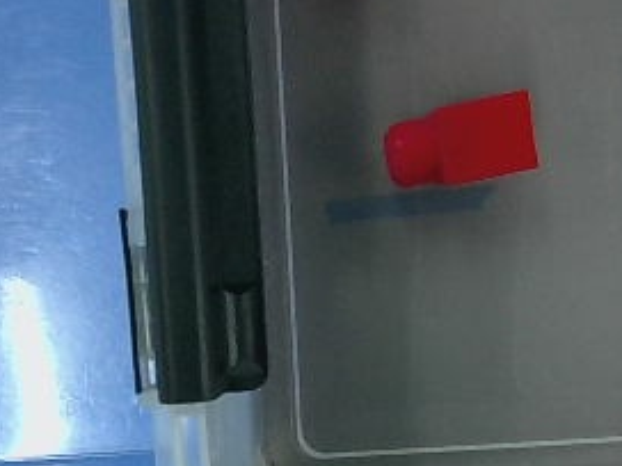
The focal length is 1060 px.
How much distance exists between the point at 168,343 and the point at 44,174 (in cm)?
19.2

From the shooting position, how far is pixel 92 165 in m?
0.461

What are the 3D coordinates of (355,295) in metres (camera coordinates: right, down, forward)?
(0.020, 0.028, 0.470)

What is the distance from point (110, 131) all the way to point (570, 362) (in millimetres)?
227

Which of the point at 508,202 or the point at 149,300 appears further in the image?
the point at 508,202

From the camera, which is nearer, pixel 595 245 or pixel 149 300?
pixel 149 300

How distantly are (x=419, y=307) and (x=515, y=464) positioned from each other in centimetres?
8.6

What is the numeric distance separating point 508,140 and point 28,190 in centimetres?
20.5

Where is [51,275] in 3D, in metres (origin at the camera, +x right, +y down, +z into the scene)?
(-0.115, 0.019, 0.463)

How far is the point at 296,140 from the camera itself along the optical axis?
0.464 meters

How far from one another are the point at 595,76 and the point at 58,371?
0.877ft

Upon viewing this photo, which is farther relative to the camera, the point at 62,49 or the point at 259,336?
the point at 62,49

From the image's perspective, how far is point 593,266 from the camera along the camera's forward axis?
0.474 meters

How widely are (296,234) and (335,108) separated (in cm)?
5.6

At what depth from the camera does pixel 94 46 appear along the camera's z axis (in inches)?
18.06

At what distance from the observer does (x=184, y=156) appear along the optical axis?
293 mm

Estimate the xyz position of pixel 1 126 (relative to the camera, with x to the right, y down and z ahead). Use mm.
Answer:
(-134, -46, 458)

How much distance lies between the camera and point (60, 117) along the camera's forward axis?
1.508 ft

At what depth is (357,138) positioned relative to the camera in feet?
1.528

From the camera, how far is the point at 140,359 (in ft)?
0.998

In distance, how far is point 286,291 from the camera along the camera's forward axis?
0.467 m
